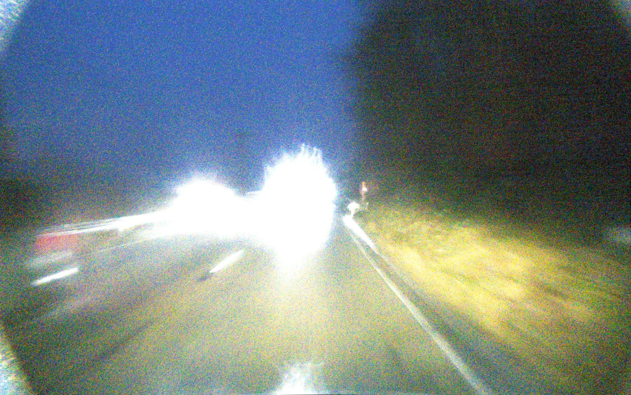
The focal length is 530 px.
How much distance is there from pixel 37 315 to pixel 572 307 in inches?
248

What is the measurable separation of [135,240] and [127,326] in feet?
38.6

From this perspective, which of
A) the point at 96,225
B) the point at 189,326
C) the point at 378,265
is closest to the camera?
the point at 189,326

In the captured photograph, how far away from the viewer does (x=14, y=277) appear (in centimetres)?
540

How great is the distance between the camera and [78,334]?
5.86 meters

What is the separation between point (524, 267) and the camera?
26.0ft

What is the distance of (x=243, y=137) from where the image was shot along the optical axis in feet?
110

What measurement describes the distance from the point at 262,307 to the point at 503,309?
10.3ft

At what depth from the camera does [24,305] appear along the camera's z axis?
5596 mm

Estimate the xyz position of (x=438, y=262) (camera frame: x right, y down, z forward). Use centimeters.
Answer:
(229, 127, 1033)

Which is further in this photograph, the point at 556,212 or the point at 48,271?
the point at 556,212

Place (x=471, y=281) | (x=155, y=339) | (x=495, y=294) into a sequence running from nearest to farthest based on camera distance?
(x=155, y=339) → (x=495, y=294) → (x=471, y=281)

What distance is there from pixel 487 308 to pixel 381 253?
7.85 m

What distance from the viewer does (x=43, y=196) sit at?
613 cm

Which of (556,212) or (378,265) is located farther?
(378,265)

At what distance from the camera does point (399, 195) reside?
21.6 m

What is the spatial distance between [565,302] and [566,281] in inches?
34.8

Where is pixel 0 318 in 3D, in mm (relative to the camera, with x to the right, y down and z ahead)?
(-3135, 1153, 5196)

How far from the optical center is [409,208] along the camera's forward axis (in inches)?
806

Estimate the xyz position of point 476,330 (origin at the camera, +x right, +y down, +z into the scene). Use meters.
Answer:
(1.74, 1.45, 5.95)

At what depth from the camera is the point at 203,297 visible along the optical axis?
7940mm

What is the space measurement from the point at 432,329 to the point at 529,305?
1.45 metres

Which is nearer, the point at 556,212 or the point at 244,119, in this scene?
the point at 556,212
